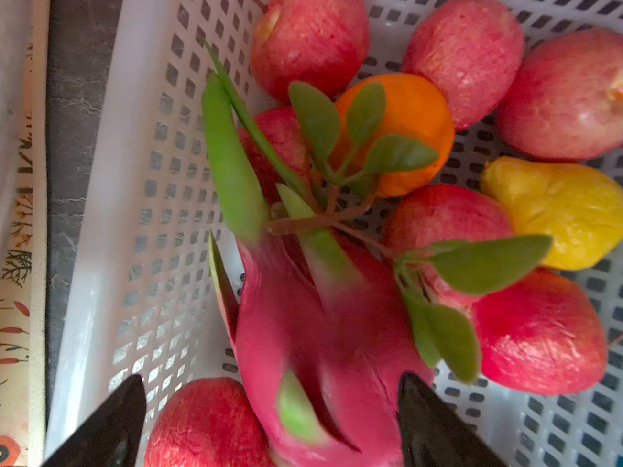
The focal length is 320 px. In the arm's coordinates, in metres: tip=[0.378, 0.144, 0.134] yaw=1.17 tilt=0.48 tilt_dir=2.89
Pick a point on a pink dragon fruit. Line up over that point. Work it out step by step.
Pink dragon fruit: at (320, 340)
Where the gripper would land: (268, 355)
Gap right in the picture ≈ 0.019 m
Gap up in the picture ≈ 0.006 m
Picture right, in the arm's axes = (cos(yaw), sin(yaw)) = (cos(1.17), sin(1.17)) = (0.390, 0.921)
Picture up, in the arm's axes = (-sin(yaw), cos(yaw)) = (-0.921, 0.390)
Move = gap right × picture right + gap up × picture up = 0.019 × (0.390, 0.921) + 0.006 × (-0.921, 0.390) = (0.002, 0.020) m
New position = tip + move = (0.378, 0.144) + (0.002, 0.020) = (0.380, 0.164) m
Distance to move = √(0.002² + 0.020²) = 0.02010 m
Lined up before the move (within 0.02 m)? 0.02010 ≥ 0.02, so no
